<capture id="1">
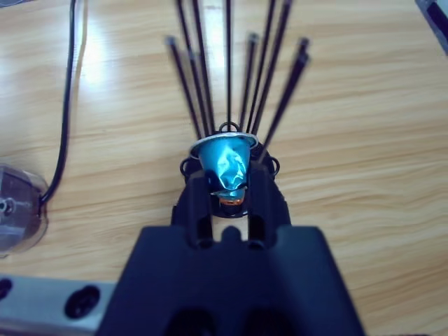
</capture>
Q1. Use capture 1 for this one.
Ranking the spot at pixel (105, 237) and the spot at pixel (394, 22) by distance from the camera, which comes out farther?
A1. The spot at pixel (394, 22).

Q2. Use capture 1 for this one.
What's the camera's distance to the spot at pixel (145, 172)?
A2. 258 millimeters.

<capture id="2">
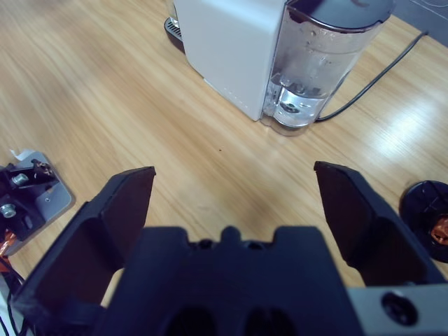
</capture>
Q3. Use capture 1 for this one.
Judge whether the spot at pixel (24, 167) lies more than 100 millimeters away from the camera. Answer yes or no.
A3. Yes.

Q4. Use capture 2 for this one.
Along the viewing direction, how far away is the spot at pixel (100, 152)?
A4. 311 millimeters.

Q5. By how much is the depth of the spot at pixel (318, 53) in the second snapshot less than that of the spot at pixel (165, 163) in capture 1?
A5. 71 millimeters.

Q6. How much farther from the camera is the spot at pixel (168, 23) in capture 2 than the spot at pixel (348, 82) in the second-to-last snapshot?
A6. 68 millimeters.

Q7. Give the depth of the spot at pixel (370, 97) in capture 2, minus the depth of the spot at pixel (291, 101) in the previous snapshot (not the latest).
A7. 56 millimeters.

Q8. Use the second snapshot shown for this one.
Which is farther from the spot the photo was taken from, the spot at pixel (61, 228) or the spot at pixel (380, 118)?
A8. The spot at pixel (380, 118).

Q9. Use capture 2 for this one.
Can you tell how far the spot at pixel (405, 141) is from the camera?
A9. 320 millimeters.

